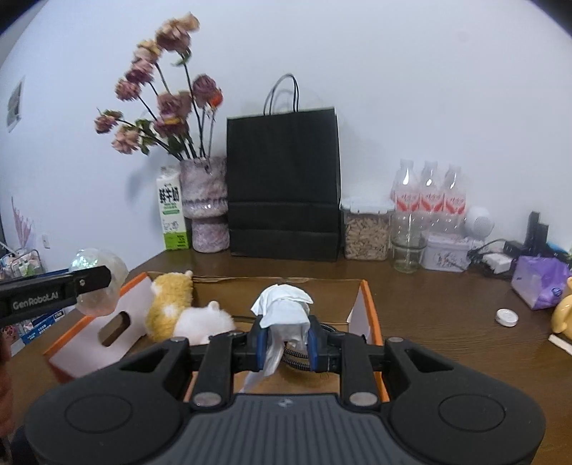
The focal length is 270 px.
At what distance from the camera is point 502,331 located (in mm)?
293

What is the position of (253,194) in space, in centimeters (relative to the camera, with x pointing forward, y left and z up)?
(58.3, 7.5, 14.3)

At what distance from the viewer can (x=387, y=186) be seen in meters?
0.603

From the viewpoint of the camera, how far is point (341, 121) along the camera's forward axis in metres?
0.573

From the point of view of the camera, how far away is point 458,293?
408 mm

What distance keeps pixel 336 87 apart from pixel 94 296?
64.1cm

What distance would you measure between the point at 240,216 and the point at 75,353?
45.9 centimetres

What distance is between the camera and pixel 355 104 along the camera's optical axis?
1.797ft

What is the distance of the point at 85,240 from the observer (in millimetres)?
970

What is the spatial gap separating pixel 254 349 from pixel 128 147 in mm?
617

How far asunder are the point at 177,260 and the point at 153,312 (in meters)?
0.354

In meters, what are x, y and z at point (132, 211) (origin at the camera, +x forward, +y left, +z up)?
(0.831, 0.554, 0.167)

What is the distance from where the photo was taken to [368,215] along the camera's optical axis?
536 millimetres

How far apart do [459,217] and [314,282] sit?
0.436 m

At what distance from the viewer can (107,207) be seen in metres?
0.861

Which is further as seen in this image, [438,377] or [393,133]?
[393,133]

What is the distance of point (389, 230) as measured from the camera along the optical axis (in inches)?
21.21

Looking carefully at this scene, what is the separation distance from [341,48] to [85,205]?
1.120 metres

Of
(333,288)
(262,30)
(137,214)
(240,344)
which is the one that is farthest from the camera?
(137,214)

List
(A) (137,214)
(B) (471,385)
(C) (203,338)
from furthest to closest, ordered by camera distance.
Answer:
(A) (137,214) > (C) (203,338) > (B) (471,385)

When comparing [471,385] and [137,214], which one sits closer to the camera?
[471,385]

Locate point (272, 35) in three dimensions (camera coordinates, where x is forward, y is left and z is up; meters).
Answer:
(0.514, 0.037, 0.584)
